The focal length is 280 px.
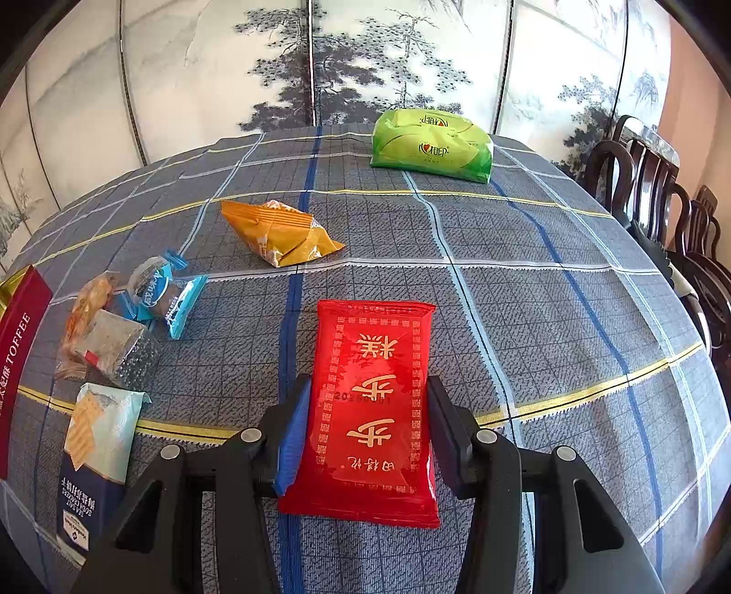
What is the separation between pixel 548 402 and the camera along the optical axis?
120 millimetres

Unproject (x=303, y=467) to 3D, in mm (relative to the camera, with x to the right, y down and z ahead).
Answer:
(-24, 60, 93)

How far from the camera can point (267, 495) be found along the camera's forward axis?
6.2cm

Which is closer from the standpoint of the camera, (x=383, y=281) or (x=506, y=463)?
(x=506, y=463)

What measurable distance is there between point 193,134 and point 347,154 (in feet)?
1.671

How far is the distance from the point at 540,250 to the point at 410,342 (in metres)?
0.164

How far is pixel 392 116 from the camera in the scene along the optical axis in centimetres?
26.0

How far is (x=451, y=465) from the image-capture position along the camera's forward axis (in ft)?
0.233

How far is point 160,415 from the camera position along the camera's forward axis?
111 mm

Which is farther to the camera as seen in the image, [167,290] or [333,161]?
[333,161]

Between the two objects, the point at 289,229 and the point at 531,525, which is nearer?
the point at 531,525

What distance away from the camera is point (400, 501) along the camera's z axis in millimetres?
86

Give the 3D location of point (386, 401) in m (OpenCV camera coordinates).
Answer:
(0.008, 0.037, 0.109)

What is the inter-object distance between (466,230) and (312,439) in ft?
0.627

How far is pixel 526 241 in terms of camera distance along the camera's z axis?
209mm

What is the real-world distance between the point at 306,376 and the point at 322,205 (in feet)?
0.548

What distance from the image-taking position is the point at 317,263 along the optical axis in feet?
0.597

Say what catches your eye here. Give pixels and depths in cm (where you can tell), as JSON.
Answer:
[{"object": "blue cracker box", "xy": [91, 462]}, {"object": "red packet", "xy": [372, 402], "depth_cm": 10.9}, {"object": "green pack", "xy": [431, 144], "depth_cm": 25.3}, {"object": "orange packet", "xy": [278, 233], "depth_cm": 16.2}]
